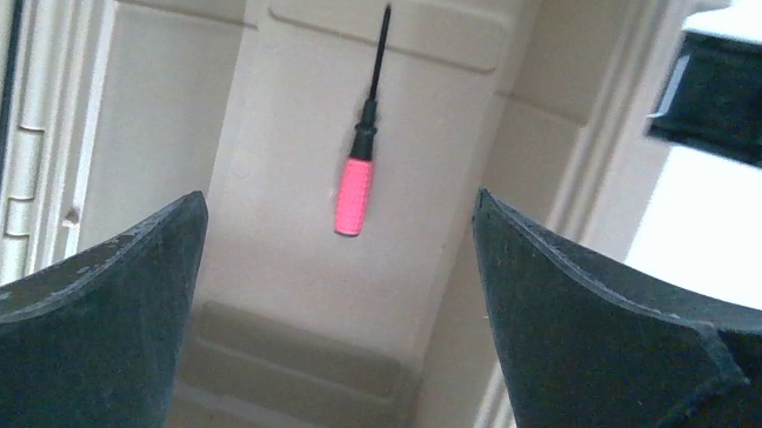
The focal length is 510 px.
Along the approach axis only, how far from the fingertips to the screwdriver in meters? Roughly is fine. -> 0.14
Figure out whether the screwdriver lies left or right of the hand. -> right
